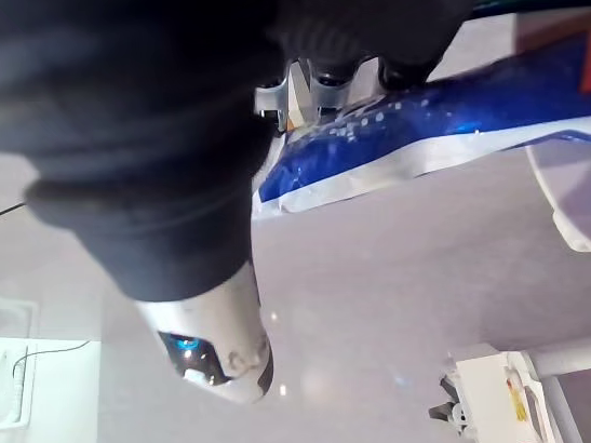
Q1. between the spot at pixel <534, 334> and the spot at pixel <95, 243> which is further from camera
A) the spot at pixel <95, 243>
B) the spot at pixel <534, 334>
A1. B

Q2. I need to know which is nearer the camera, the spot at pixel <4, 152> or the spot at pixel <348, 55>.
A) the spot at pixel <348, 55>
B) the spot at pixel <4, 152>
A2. B

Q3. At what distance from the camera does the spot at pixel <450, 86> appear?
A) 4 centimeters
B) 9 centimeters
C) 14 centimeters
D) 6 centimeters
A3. B

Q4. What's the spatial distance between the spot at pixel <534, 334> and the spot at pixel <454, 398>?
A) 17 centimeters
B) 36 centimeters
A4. B

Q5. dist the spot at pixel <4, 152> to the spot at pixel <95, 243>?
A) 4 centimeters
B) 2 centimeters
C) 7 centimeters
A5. B

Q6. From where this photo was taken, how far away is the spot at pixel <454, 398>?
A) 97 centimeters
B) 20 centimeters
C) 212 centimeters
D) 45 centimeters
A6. A

